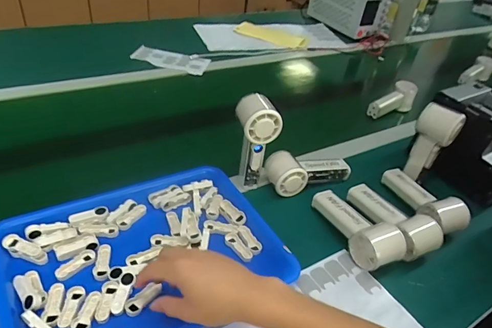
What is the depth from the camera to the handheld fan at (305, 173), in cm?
65.2
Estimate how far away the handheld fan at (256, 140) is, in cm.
59.5
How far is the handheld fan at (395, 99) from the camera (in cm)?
90.1
